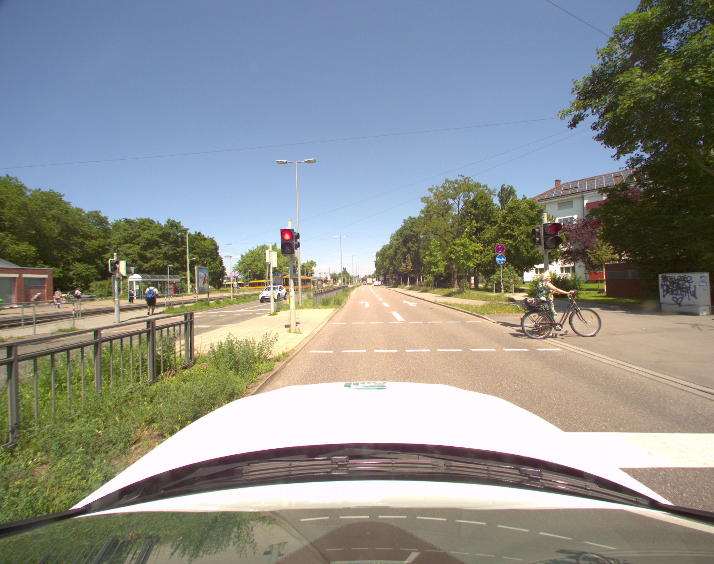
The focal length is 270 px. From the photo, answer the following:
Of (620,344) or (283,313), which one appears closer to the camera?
(620,344)

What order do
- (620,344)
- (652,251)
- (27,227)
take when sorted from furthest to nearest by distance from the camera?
(27,227), (652,251), (620,344)

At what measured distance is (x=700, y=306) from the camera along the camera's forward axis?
880cm

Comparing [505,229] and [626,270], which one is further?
[505,229]

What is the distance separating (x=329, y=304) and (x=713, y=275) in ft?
54.3

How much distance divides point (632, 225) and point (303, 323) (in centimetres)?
1396

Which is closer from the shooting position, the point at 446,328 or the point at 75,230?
the point at 446,328

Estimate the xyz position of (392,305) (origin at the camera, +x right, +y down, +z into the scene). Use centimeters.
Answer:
(197, 156, 1701)

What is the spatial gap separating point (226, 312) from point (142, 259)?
52677 mm

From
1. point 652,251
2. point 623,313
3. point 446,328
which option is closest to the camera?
point 446,328

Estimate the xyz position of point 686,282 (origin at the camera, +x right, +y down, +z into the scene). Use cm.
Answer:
(1102, 7, 906)

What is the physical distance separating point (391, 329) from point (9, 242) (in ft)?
221

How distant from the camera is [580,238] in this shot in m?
26.2

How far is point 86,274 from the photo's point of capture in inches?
2370

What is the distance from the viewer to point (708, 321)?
295 inches

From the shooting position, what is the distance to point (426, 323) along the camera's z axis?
30.9 ft

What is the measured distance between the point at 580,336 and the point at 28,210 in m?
72.4

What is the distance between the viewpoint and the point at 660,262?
11099mm

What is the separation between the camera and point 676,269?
429 inches

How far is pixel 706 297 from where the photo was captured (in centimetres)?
1024

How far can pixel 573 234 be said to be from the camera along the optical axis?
30090 mm

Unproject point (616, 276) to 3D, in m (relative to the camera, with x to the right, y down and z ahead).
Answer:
(16.99, -0.28, 17.86)

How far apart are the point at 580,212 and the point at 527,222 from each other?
2433cm
